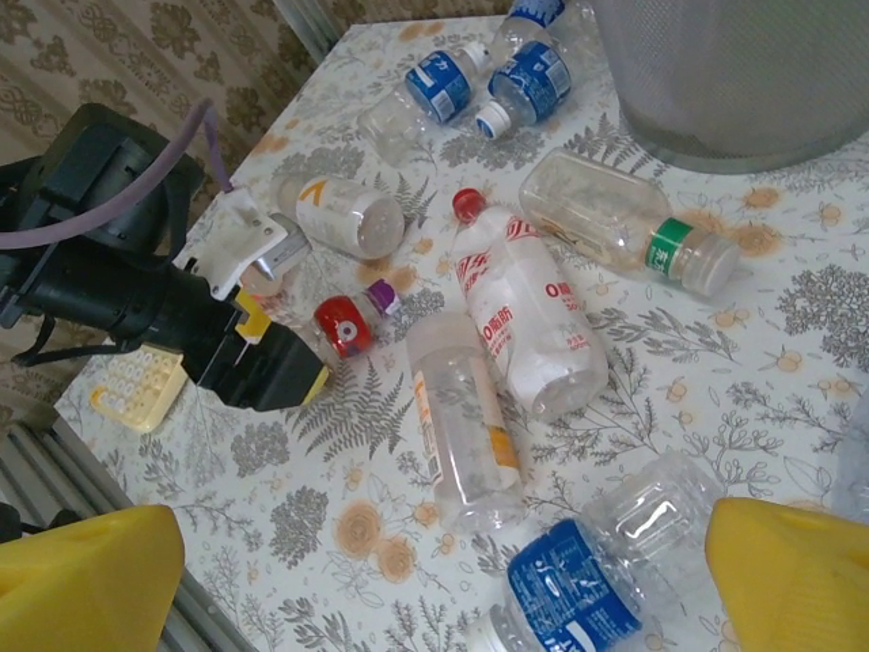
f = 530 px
Prompt: Using the camera's axis convention (x right, y forward, z up), give the vector in millimetres that goes from the gripper's fingertips to the blue-labelled bottle.
Response: (72, 172, -98)

Prompt: vector from the fingertips to the orange label, camera axes (x right, y forward, z up), in millimetres?
Response: (41, 247, -43)

